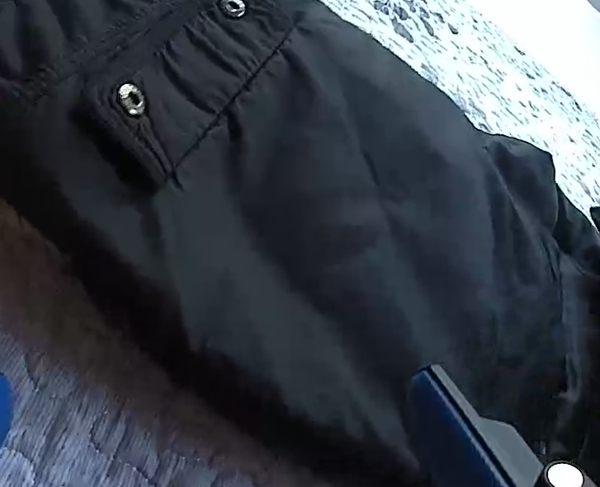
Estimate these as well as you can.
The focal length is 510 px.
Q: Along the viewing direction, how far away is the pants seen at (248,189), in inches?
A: Approximately 7.7 inches
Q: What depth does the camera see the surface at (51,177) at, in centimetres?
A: Approximately 14.8 centimetres
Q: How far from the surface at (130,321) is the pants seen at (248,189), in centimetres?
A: Approximately 6.9 centimetres
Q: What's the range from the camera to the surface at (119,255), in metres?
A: Approximately 0.154 metres
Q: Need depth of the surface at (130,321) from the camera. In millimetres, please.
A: Approximately 186 millimetres
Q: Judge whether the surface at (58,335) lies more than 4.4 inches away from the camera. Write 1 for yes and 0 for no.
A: 1
